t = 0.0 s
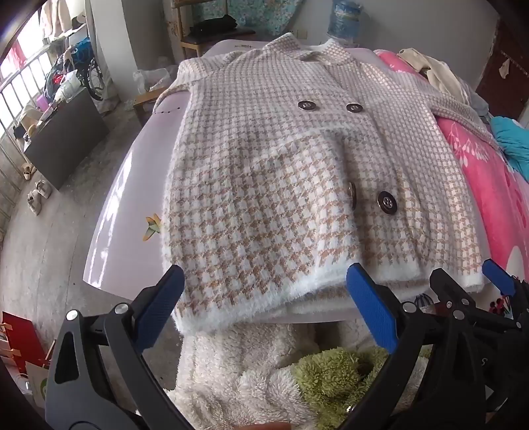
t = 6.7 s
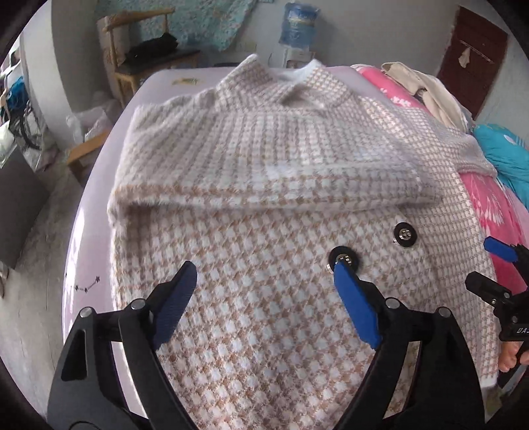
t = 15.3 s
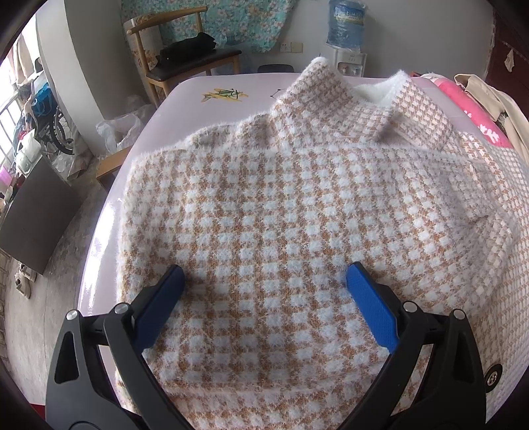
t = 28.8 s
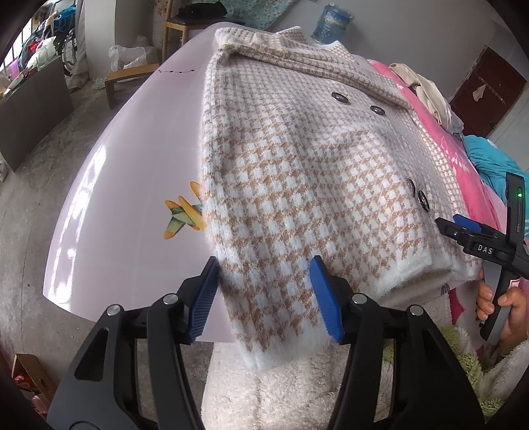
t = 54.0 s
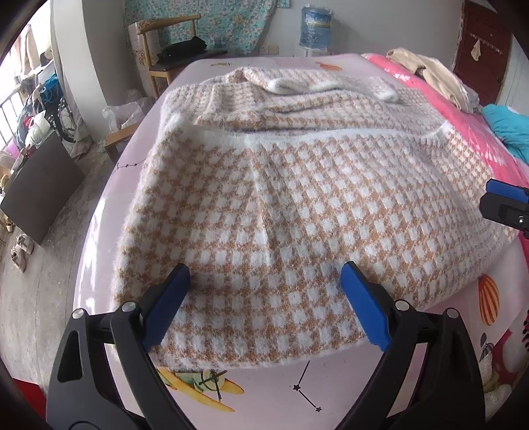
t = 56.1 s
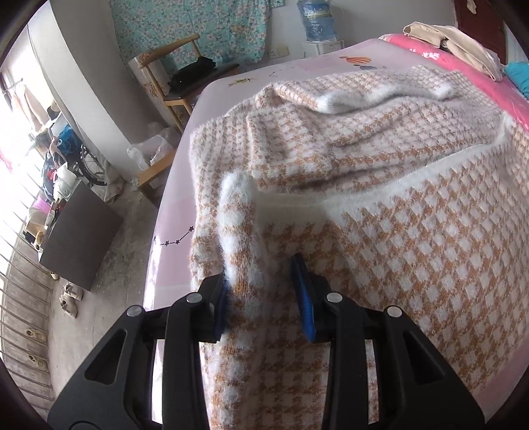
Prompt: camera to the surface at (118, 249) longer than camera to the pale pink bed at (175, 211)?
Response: Yes.

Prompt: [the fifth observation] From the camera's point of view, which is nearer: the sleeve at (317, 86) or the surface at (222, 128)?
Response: surface at (222, 128)

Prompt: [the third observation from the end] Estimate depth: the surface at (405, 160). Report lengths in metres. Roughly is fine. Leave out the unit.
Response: 0.21

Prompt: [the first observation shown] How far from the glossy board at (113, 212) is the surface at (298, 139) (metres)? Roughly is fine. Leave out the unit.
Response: 0.23

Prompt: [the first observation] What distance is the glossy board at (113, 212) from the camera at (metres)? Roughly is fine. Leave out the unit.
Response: 0.20

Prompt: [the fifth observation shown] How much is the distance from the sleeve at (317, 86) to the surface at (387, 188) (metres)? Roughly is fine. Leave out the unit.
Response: 0.18

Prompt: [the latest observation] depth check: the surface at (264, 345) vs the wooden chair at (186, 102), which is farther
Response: wooden chair at (186, 102)

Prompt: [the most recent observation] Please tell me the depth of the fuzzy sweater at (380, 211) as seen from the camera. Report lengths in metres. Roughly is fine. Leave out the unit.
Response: 0.11

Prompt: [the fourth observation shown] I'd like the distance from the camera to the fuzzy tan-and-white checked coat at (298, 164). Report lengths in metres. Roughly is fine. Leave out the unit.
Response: 0.15

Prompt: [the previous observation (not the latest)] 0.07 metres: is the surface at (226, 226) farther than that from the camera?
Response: Yes.

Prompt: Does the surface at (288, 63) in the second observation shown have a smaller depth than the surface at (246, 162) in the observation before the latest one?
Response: No.

